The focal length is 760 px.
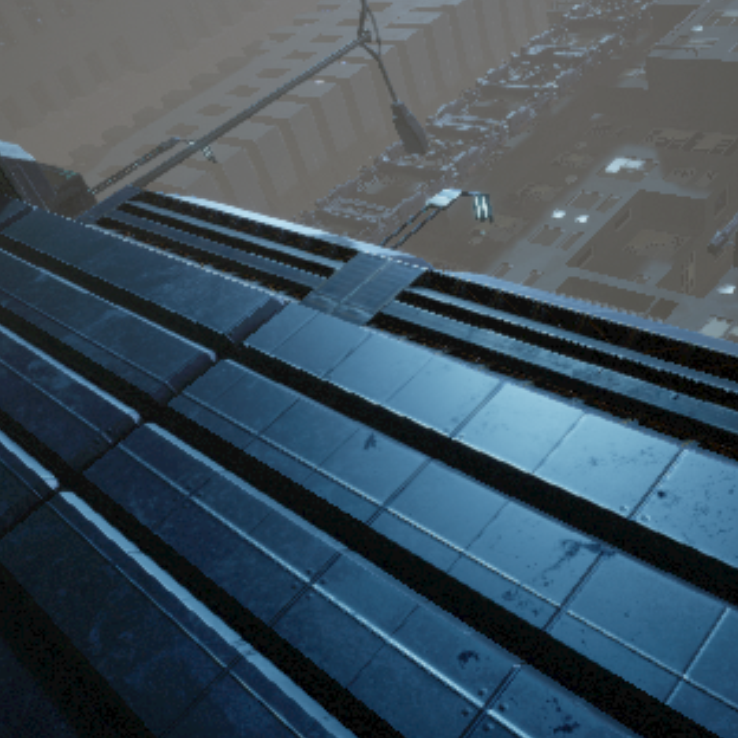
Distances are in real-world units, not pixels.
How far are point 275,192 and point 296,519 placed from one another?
4999 centimetres

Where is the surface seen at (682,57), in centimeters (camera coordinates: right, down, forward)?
(1445, -1411, 3551)

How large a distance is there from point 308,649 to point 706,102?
124 ft

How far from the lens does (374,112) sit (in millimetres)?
57489

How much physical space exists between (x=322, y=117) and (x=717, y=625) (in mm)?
54345

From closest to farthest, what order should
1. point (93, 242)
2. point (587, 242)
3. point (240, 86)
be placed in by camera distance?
1. point (93, 242)
2. point (587, 242)
3. point (240, 86)

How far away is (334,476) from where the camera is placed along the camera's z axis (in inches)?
224

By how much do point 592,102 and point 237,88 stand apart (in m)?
30.7

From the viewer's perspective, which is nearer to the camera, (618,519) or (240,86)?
(618,519)

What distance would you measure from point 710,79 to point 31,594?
1478 inches

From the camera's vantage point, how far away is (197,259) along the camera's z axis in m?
10.3

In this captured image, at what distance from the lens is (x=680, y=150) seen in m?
35.4

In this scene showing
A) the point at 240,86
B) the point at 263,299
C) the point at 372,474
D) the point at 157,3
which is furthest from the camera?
the point at 157,3

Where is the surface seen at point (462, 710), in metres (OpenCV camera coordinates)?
(0.52, 1.90, 4.03)

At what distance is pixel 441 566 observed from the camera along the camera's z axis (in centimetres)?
479

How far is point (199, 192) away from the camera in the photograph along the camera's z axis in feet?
162

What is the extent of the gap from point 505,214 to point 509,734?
3353 centimetres

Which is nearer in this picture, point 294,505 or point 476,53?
point 294,505

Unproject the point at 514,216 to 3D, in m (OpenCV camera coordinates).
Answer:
(6.76, -6.88, 35.28)

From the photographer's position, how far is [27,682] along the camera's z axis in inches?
210

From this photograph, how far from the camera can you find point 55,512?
632 cm

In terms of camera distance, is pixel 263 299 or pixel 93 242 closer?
pixel 263 299

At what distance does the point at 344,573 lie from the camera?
4.98 metres
